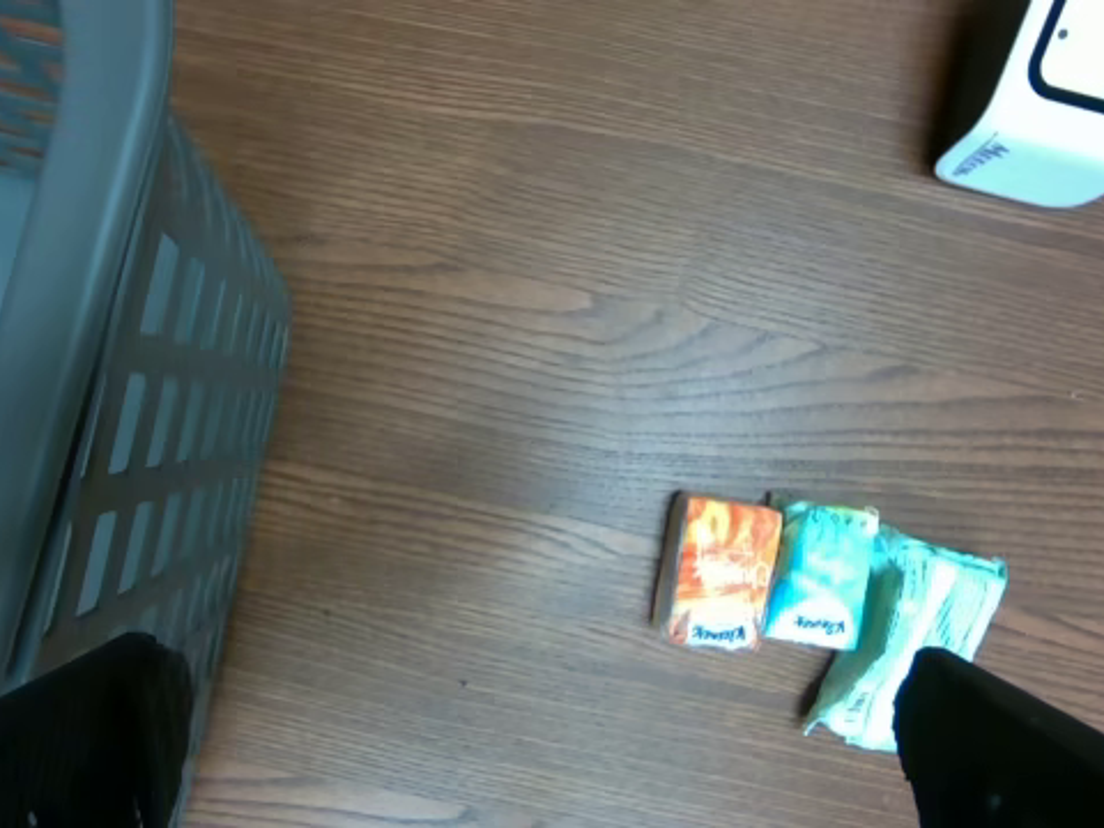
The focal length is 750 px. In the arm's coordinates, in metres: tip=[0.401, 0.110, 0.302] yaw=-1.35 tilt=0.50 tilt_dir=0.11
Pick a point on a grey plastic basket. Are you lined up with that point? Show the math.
Grey plastic basket: at (42, 309)
Going straight down, the gripper lands at: (497, 503)
Offset right in the picture ≈ -0.075 m
Offset up in the picture ≈ 0.051 m
Picture right, in the arm's axes = (cos(yaw), sin(yaw)) = (cos(-1.35), sin(-1.35)) = (0.219, -0.976)
Picture up, in the arm's axes = (-sin(yaw), cos(yaw)) = (0.976, 0.219)
Move = offset right × picture right + offset up × picture up = -0.075 × (0.219, -0.976) + 0.051 × (0.976, 0.219) = (0.033, 0.084) m
Target = tip + move = (0.401, 0.110) + (0.033, 0.084) = (0.434, 0.194) m
Length of the move = √(0.033² + 0.084²) = 0.090 m
Lined up (within 0.02 m)? 0.090 ≥ 0.02, so no
